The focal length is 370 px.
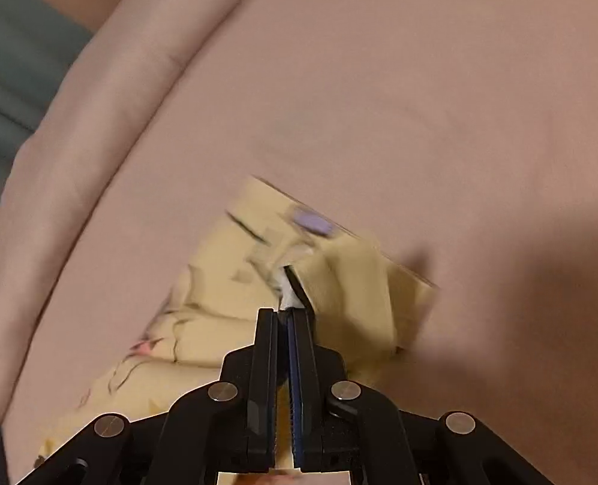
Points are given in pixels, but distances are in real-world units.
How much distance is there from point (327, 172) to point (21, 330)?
62.9cm

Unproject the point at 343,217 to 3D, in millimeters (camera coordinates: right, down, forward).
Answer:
(31, -17, 254)

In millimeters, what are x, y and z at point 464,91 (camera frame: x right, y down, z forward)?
(121, -108, 237)

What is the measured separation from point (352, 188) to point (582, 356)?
18.4 centimetres

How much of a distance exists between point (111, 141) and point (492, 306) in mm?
541

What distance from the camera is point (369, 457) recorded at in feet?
0.200

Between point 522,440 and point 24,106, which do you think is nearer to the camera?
point 522,440

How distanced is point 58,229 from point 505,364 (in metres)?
0.615

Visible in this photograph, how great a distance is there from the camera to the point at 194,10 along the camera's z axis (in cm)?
47.9

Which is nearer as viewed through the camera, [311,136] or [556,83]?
[556,83]

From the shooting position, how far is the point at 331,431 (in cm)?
7.4

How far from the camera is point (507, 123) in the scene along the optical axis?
0.690 ft

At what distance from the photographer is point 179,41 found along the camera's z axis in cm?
48.6

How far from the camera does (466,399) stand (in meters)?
0.170

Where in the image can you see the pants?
[345,287]

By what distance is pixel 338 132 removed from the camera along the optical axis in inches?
11.40

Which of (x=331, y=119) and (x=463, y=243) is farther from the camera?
(x=331, y=119)

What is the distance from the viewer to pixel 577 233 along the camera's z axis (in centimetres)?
16.6
